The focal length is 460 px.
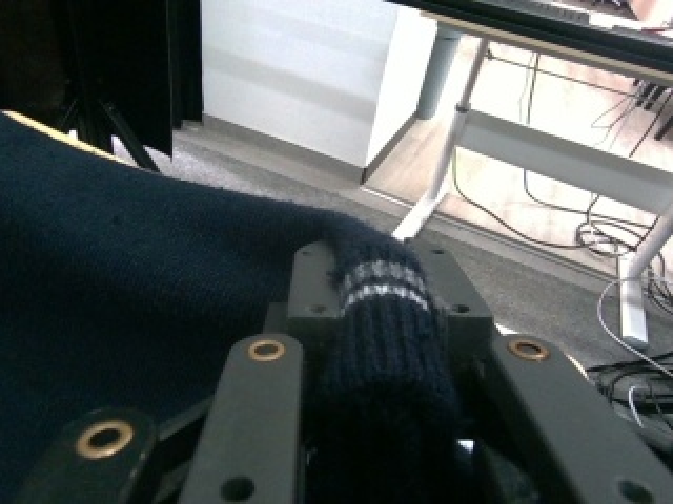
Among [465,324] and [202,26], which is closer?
[465,324]

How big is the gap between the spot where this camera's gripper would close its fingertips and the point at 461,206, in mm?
1786

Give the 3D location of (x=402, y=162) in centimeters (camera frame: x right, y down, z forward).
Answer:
(29.3, -39.7, 203.5)

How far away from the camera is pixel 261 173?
5.850 ft

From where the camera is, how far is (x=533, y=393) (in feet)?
0.205

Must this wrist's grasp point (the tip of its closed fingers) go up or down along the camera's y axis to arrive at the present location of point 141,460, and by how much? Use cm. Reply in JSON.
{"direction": "down", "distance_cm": 1.9}

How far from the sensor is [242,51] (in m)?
1.722

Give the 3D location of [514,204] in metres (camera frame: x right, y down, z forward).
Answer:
(0.737, -0.197, 1.910)

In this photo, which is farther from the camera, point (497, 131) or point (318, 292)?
point (497, 131)

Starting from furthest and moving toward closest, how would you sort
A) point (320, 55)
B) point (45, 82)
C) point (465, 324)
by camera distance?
1. point (320, 55)
2. point (45, 82)
3. point (465, 324)

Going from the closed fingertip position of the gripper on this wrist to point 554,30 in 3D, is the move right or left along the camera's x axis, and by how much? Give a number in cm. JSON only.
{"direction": "right", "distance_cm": 42.3}

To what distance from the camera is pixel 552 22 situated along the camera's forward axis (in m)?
0.896

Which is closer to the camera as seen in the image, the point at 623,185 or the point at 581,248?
the point at 623,185

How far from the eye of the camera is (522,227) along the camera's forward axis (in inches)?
70.14

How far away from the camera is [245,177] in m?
1.748

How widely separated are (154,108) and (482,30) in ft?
3.246

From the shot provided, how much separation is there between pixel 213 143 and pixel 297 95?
425 millimetres

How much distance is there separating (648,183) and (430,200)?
27.54 inches

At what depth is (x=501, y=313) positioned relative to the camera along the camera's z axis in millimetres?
1396

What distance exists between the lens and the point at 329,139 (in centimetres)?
178.9

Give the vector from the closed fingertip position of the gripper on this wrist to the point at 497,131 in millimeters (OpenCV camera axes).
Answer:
(537, -416, 1442)

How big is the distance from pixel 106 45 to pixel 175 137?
56.9 cm

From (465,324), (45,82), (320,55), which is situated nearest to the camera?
(465,324)

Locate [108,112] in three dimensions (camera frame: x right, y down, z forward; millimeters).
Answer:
(-732, -449, 1443)

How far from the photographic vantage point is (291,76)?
67.04 inches

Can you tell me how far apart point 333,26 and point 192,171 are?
0.730 m

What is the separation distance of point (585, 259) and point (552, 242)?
0.421 feet
